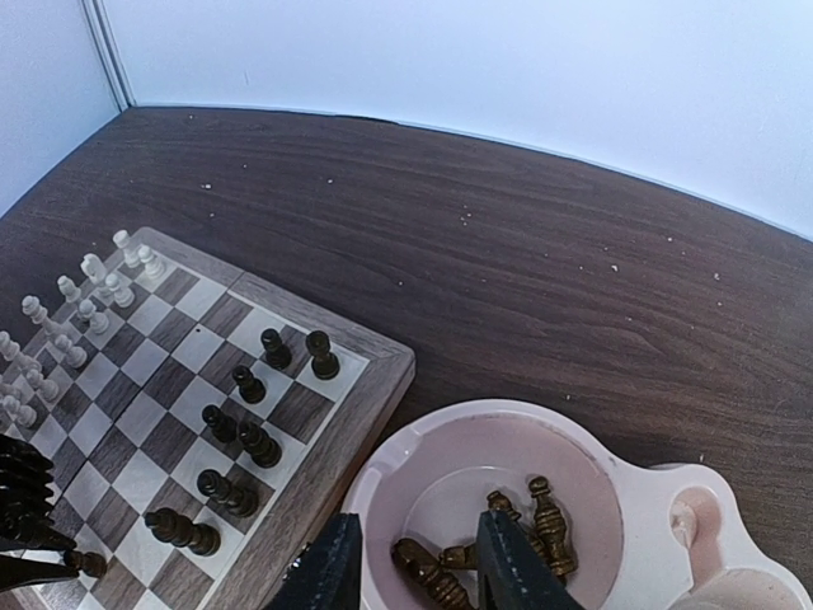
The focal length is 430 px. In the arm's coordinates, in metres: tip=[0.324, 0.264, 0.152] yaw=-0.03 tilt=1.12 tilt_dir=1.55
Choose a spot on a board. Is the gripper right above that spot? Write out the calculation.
Board: pixel (128, 441)
Going straight down, the gripper lands at: (427, 571)
Offset right in the image ≈ -0.182 m
Offset up in the image ≈ 0.058 m
Image right, in the arm's axes = (cos(yaw), sin(yaw)) = (cos(-0.03), sin(-0.03)) = (1.000, -0.030)
Image up, in the arm's axes = (-sin(yaw), cos(yaw)) = (0.030, 1.000)
Move = offset right × image right + offset up × image up = -0.182 × (1.000, -0.030) + 0.058 × (0.030, 1.000) = (-0.180, 0.063) m
New position = tip + move = (0.324, 0.264) + (-0.180, 0.063) = (0.144, 0.327) m
Length of the move = √((-0.180)² + 0.063²) = 0.191 m
Lined up (within 0.02 m)? 0.191 ≥ 0.02, so no
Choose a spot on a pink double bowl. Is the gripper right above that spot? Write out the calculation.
Pink double bowl: pixel (662, 540)
Going straight down, the gripper lands at: (427, 571)
Offset right in the image ≈ 0.114 m
Offset up in the image ≈ -0.003 m
Image right, in the arm's axes = (cos(yaw), sin(yaw)) = (cos(-0.03), sin(-0.03)) = (1.000, -0.030)
Image up, in the arm's axes = (-sin(yaw), cos(yaw)) = (0.030, 1.000)
Move = offset right × image right + offset up × image up = 0.114 × (1.000, -0.030) + (-0.003) × (0.030, 1.000) = (0.114, -0.006) m
New position = tip + move = (0.324, 0.264) + (0.114, -0.006) = (0.438, 0.258) m
Length of the move = √(0.114² + (-0.006)²) = 0.114 m
Lined up (within 0.02 m)? 0.114 ≥ 0.02, so no
